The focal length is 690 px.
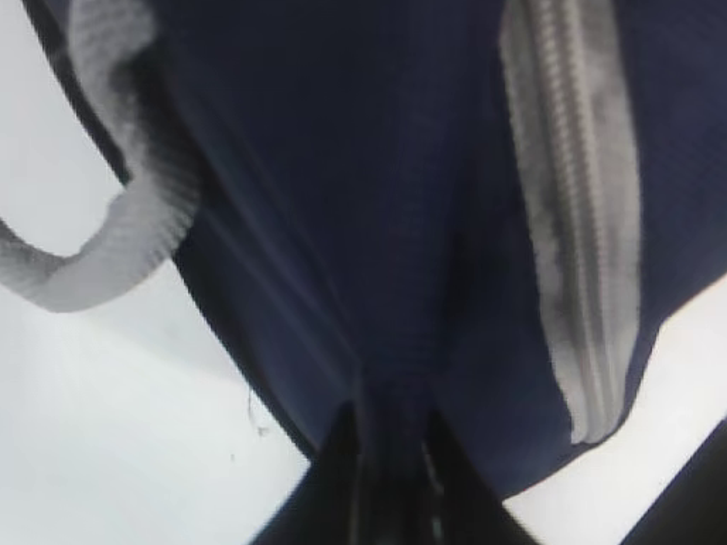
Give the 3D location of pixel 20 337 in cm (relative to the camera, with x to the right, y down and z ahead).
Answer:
(-14.0, 2.7, 28.9)

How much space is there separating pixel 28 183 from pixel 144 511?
5.59 inches

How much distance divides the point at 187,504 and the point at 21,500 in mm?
67

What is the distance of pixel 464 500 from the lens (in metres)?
0.086

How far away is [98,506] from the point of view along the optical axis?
29.4cm

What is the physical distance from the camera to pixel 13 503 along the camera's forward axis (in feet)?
0.957

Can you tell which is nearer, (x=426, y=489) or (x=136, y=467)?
(x=426, y=489)

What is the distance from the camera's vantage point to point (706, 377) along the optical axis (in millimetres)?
322

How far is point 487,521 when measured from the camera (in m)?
0.081

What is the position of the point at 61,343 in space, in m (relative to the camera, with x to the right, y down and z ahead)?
(-0.124, 0.029, 0.290)

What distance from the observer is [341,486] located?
8.9 cm

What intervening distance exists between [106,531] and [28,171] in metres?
0.150

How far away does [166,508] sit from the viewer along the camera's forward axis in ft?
0.971

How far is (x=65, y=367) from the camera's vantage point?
11.42 inches
